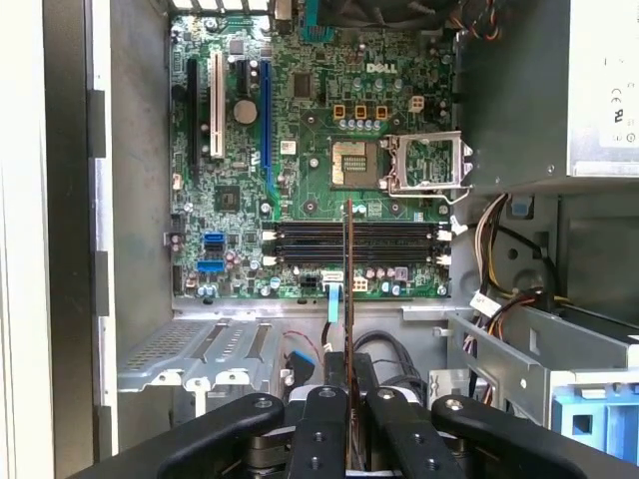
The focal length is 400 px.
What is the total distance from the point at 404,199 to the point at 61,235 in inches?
10.19

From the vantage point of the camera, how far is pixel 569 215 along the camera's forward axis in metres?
0.356

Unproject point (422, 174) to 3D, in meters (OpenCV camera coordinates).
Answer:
(0.091, -0.061, 0.348)

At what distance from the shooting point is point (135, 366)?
0.232 metres

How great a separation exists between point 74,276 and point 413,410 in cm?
16.6

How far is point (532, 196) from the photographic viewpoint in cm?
36.5

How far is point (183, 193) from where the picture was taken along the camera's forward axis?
0.341m

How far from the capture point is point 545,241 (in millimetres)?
369

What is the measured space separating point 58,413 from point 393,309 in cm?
26.6

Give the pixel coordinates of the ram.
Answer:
[346, 289]

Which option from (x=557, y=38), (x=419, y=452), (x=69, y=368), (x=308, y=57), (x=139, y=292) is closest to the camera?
(x=419, y=452)

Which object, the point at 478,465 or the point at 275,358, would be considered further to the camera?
the point at 275,358

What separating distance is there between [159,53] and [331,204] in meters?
0.189

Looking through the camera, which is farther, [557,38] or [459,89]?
[459,89]

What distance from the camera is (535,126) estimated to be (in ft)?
0.782

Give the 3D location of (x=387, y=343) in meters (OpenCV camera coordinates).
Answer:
(0.063, 0.093, 0.368)

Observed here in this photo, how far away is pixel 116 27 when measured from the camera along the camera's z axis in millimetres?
249

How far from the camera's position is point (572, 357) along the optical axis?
0.258m
